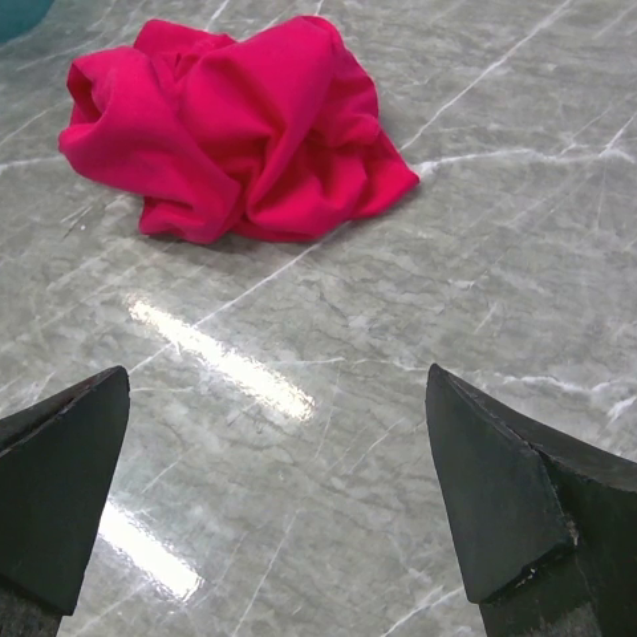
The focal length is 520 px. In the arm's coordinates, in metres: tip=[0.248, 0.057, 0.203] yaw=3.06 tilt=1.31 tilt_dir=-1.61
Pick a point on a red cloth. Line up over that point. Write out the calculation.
Red cloth: pixel (254, 138)
Going straight down, the gripper lands at: (334, 476)
Offset right in the picture: about -0.042 m
Offset up in the picture: about 0.212 m
Picture right, in the arm's axes = (cos(yaw), sin(yaw)) = (cos(3.06), sin(3.06)) = (-0.997, 0.082)
Picture up, in the arm's axes = (-sin(yaw), cos(yaw)) = (-0.082, -0.997)
Move = offset right * picture right + offset up * picture up = -0.042 * (-0.997, 0.082) + 0.212 * (-0.082, -0.997) = (0.024, -0.215) m
New position = tip + move = (0.248, 0.057) + (0.024, -0.215) = (0.272, -0.158) m
Distance to move = sqrt(0.024^2 + (-0.215)^2) = 0.216 m
Already lined up (within 0.02 m)? 0.216 >= 0.02, so no
